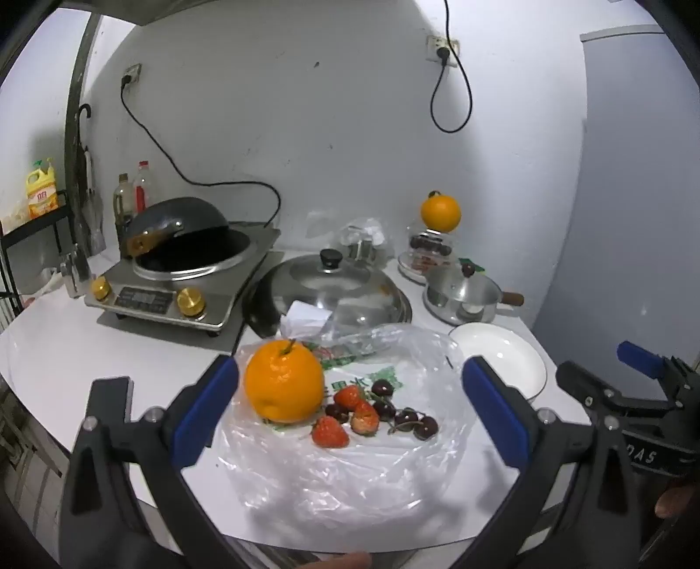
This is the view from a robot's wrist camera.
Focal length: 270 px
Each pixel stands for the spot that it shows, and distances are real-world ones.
* **Distance (point (400, 304), point (253, 384)):** 33.8 centimetres.
* **point (279, 338) or point (253, 384) in front:** Point (253, 384).
* **camera-nearest of point (460, 460) and point (488, 110):** Point (460, 460).
* **estimated 3D distance, point (460, 460) to point (488, 110):** 80.6 centimetres.
* **depth reading for point (400, 304):** 51.7 centimetres.
* **camera range to point (167, 330):** 38.4 centimetres.
* **point (455, 271) z distance from camera:** 52.1 centimetres.
